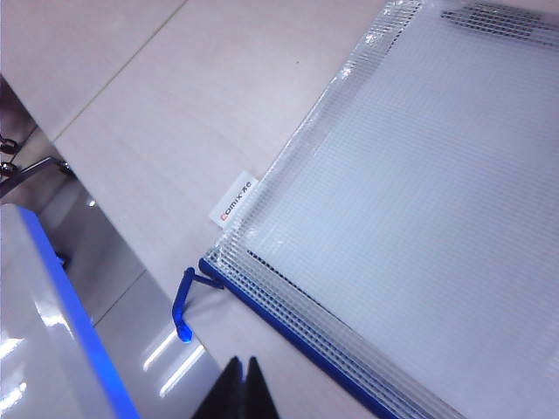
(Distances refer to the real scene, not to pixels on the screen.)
The straight-line distance between the spot at pixel [454, 232] and the spot at pixel [208, 167] is 7.0 inches.
In the real scene, the spot at pixel [137, 354] and the spot at pixel [397, 142] are separated by 46.9 inches, point to point.
The estimated depth of the spot at pixel [454, 232] from the camera is 8.3 inches.
Measured in 3D, the distance from the spot at pixel [465, 300] to the spot at pixel [234, 306] is 5.1 inches.
